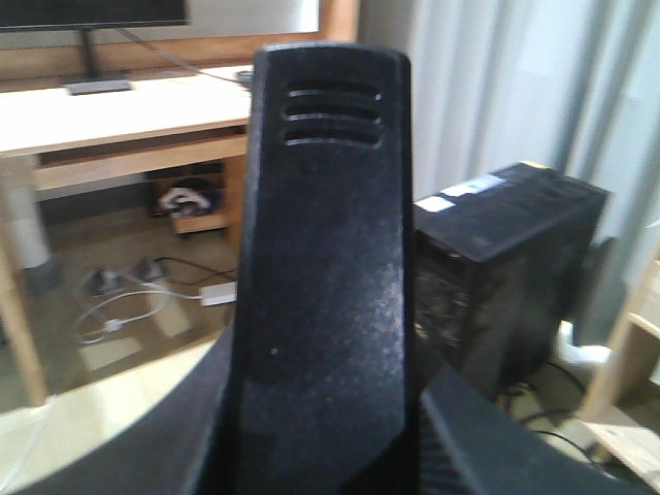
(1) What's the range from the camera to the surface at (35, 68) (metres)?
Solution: 1.45 m.
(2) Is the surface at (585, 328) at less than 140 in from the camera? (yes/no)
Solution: Yes.
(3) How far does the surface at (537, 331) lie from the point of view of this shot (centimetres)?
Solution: 139 cm.
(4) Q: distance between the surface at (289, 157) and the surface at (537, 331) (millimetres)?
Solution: 1445 mm.
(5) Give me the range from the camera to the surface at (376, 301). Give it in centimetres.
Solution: 10 cm.
